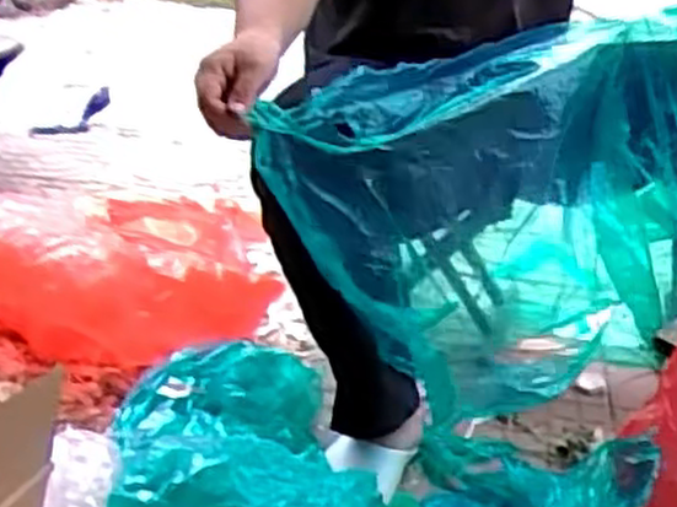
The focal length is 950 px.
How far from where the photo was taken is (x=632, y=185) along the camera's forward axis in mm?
1356

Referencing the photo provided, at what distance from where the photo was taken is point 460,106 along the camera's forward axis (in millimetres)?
1087

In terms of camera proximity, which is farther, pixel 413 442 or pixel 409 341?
pixel 413 442

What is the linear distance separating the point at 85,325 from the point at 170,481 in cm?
52.4

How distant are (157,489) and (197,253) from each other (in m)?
0.68

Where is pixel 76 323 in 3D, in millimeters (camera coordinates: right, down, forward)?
(-407, 109, 1501)

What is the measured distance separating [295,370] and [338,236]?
42.6 centimetres

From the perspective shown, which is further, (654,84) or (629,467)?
(654,84)

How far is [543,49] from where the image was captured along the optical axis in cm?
115.3

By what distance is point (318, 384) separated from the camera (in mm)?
1446

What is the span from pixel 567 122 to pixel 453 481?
0.53 m

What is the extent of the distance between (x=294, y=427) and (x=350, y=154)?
482 mm

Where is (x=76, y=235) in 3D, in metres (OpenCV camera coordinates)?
(-0.405, -0.028, 1.492)

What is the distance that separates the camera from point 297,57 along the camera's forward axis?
54.83 inches

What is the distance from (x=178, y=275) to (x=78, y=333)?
7.08 inches

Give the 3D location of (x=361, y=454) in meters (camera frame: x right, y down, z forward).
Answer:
(0.031, 0.267, 1.263)

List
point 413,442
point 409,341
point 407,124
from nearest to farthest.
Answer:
1. point 407,124
2. point 409,341
3. point 413,442

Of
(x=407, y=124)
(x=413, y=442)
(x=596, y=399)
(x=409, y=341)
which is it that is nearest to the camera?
(x=407, y=124)

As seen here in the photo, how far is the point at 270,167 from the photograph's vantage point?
103.2 centimetres

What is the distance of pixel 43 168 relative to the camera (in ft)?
8.54

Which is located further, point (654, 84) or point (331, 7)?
point (331, 7)

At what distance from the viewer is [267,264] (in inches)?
80.68

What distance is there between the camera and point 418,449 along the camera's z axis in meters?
1.40
